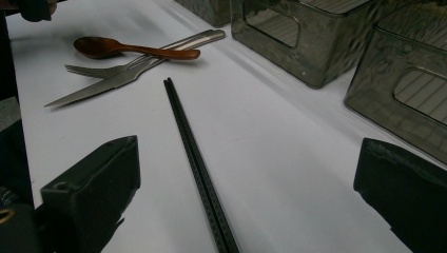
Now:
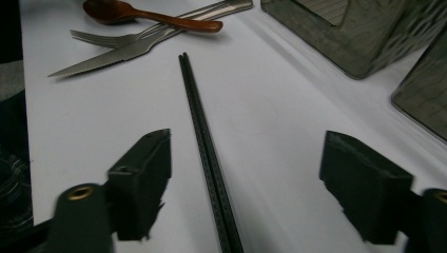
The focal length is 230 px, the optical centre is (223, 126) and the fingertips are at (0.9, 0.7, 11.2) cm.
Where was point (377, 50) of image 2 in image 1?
[326, 64]
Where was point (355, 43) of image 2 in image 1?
[310, 60]
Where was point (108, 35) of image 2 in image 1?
[98, 67]
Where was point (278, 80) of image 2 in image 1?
[252, 94]
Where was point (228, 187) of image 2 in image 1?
[218, 191]
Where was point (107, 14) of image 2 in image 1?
[96, 50]
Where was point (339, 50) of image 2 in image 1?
[299, 66]
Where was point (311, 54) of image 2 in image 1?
[277, 71]
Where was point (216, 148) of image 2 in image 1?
[202, 154]
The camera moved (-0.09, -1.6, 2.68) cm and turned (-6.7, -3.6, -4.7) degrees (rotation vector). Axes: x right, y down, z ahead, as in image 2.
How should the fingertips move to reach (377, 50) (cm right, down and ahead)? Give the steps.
Match in image 1: (326, 64)
Lens distortion: small
Corrected for the turn = (326, 64) rotated by (6.7, 3.6, 4.7) degrees = (355, 42)
Shift in x = 355 - 377 = -22 px
Pixels from centre = 355 - 223 = 132 px
Depth = (focal length * move right - pixels from centre * move ahead) / shift = (230 * (-0.09) - 132 * 2.68) / (-22) = (-20.7 - 353.76) / (-22) = -374.46 / (-22) = 17.0 cm
Right of the camera ~ 11.6 cm
Down from the camera ~ -5.7 cm
Offset = (right, down, depth) - fingertips = (11.6, -5.7, 17.0) - (0.9, 0.7, 11.2) = (10.7, -6.4, 5.8) cm
Between the fingers? no
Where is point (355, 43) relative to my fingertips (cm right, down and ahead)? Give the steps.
Match in image 1: (310, 60)
Lens distortion: small, but the point shifts too little to triangulate reliably
Depth ~ 17.8 cm
Right of the camera ~ 10.4 cm
Down from the camera ~ -6.5 cm
Offset = (right, down, depth) - fingertips = (10.4, -6.5, 17.8) - (0.9, 0.7, 11.2) = (9.5, -7.2, 6.6) cm
Between the fingers? no
